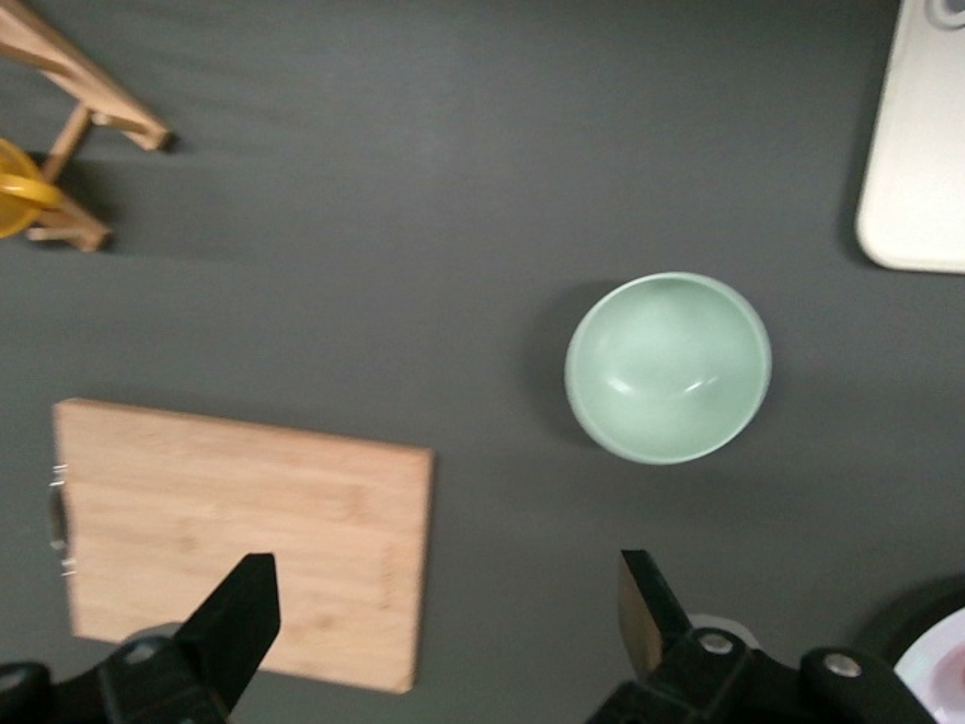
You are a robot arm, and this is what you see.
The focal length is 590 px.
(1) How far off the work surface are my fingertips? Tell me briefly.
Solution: To bring its tips level with the work surface, the hand must descend 31.4 cm.
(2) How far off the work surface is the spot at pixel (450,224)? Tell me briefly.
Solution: The spot at pixel (450,224) is 0.0 cm above the work surface.
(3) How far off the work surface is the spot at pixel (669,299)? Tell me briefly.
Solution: Measured up from the work surface, the spot at pixel (669,299) is at 1.9 cm.
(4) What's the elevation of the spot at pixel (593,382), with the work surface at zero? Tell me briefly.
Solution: Relative to the work surface, the height of the spot at pixel (593,382) is 2.3 cm.
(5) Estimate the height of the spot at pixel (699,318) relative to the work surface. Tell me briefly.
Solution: Relative to the work surface, the height of the spot at pixel (699,318) is 2.1 cm.
